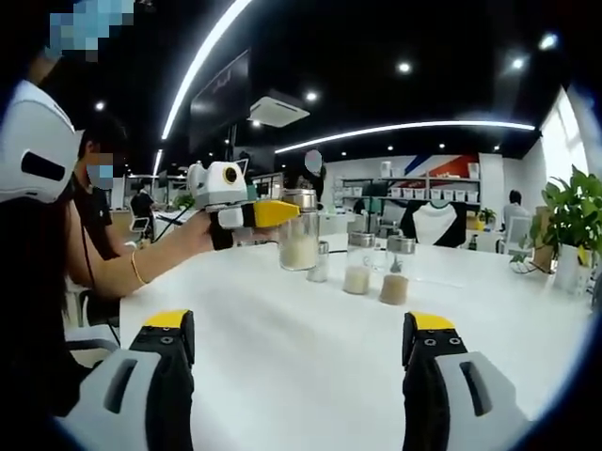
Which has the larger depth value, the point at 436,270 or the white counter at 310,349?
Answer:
the point at 436,270
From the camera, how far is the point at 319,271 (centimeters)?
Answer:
43.0 cm
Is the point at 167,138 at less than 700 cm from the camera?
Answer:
yes
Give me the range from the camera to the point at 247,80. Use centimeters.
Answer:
60.6 cm
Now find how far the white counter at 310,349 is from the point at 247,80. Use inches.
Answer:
33.4 in
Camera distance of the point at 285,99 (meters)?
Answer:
2.675 m
